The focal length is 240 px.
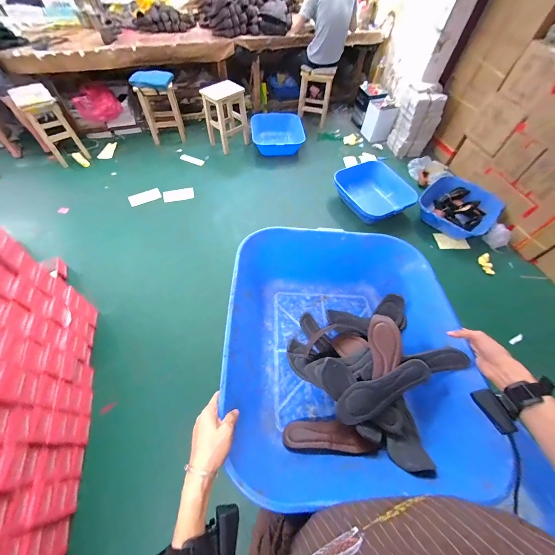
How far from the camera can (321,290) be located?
771 mm

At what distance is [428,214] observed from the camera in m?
1.750

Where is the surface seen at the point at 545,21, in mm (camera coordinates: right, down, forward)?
(1611, -1541, 1469)

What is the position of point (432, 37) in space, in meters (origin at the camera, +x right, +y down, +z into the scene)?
(1.152, -1.788, 1.818)

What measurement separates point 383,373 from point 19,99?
284.3 centimetres

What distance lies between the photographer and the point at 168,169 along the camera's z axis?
7.263ft

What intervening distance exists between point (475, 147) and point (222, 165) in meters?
2.101

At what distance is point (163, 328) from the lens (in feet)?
5.496

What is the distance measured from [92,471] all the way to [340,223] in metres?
2.084

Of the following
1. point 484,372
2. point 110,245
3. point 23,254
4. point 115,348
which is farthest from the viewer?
point 110,245

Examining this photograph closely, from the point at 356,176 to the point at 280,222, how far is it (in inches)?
28.74

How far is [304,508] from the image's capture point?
346 mm

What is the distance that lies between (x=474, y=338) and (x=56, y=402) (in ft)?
4.875

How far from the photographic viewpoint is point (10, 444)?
804 millimetres

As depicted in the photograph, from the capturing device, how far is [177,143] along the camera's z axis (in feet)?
8.011

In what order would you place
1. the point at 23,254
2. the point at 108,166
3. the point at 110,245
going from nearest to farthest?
1. the point at 23,254
2. the point at 110,245
3. the point at 108,166

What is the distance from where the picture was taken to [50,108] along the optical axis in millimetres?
1862

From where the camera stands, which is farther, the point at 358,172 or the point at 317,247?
the point at 358,172

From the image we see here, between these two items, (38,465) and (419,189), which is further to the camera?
(419,189)

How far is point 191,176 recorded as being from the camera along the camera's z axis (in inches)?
84.75

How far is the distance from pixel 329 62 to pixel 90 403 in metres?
3.053

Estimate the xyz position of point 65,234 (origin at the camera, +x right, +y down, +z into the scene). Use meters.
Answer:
(-1.540, -0.312, 1.774)

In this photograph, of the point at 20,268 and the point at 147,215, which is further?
the point at 147,215
